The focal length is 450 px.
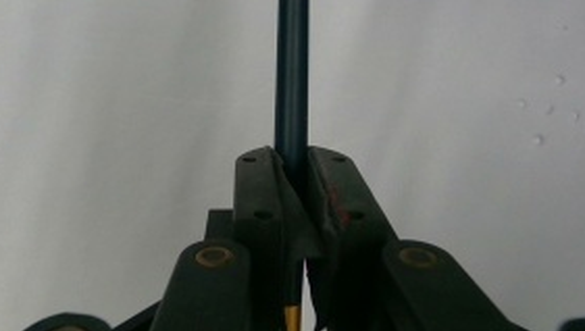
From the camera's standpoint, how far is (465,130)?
0.177 meters

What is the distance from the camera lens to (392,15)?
6.65 inches

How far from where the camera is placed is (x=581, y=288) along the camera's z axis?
0.620 feet

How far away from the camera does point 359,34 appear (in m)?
0.170

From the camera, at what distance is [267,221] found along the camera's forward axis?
0.076 m

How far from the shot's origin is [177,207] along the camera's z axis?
7.18 inches

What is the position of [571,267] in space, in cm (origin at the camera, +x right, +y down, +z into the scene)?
(10.8, 4.0, 18.7)

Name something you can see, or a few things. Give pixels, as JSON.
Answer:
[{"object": "rod", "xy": [294, 30]}]

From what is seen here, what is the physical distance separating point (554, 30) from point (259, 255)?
15.0cm

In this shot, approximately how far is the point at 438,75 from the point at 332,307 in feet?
0.390

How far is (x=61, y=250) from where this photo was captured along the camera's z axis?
18.6 centimetres

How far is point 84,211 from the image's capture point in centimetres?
18.3

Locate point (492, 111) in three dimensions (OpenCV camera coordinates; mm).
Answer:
(73, -20, 175)

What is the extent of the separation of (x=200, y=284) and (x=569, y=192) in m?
0.166

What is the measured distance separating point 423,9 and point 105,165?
0.137m
